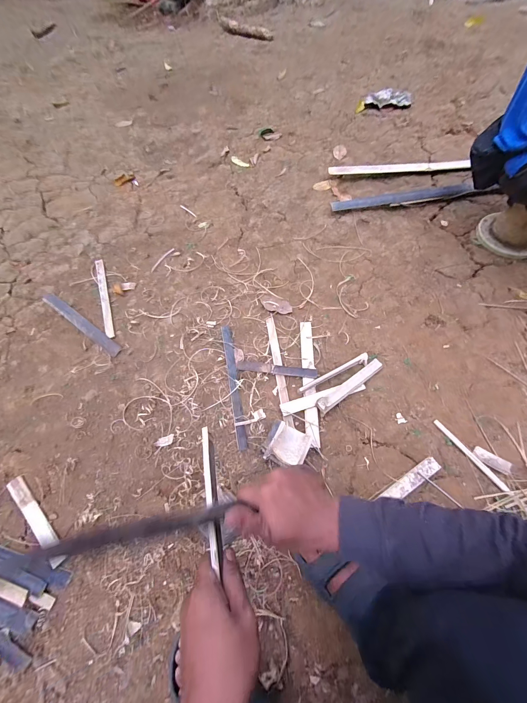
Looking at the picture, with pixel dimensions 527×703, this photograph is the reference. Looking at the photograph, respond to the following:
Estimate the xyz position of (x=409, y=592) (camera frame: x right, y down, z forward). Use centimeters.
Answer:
(15.0, 24.7, 29.3)

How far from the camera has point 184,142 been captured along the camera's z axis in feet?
4.754

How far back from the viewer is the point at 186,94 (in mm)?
1705

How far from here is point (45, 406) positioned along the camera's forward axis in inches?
28.36

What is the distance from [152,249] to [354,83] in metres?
1.585

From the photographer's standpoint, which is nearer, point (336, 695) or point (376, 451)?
point (336, 695)

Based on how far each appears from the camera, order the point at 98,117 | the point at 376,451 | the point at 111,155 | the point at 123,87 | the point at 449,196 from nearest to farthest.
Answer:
the point at 376,451
the point at 449,196
the point at 111,155
the point at 98,117
the point at 123,87

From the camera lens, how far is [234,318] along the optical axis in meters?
0.869

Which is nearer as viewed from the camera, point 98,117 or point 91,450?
point 91,450

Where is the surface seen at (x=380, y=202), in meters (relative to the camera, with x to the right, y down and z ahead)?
(0.420, -0.536, 1.028)

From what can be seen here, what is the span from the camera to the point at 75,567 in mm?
550

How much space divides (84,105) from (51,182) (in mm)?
845

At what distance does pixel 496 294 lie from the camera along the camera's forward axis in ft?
2.771

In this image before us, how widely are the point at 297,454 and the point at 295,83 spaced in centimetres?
210.0

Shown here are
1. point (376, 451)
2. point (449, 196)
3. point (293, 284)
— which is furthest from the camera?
point (449, 196)

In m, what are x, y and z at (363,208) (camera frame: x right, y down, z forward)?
(0.372, -0.531, 1.063)

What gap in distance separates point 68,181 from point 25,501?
1.355m

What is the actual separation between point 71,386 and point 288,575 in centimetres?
67.1

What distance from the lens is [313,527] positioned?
31.1cm

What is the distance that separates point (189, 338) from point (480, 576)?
0.730 meters

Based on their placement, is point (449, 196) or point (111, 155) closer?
point (449, 196)

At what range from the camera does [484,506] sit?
22.57 inches

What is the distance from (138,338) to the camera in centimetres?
81.7
